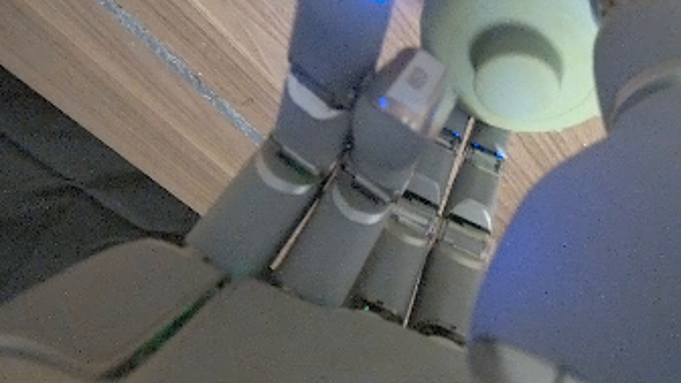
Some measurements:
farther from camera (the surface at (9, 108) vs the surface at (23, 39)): The surface at (9, 108).
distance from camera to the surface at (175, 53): 35.4 centimetres.
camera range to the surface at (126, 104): 46.2 centimetres.
